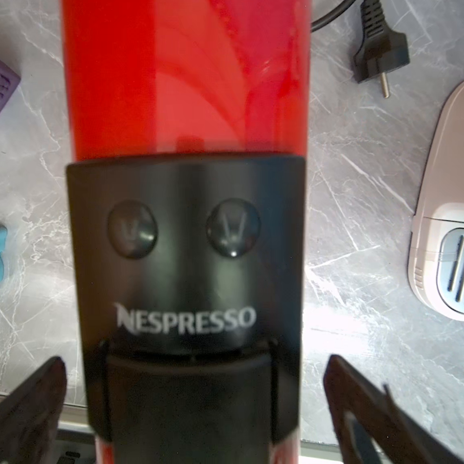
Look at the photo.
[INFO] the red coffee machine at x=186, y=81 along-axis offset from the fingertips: 1.2 cm
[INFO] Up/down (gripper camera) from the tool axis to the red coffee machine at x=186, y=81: up
